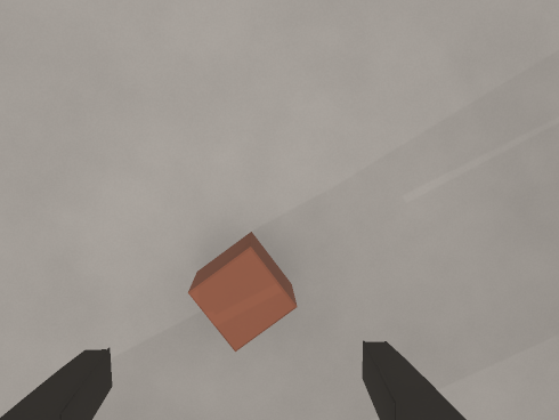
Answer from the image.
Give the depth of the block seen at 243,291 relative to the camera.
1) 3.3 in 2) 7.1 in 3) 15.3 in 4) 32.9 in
2
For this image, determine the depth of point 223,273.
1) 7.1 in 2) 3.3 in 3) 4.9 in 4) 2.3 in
1
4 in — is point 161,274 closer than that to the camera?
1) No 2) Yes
1
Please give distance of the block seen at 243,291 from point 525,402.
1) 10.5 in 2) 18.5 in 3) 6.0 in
3
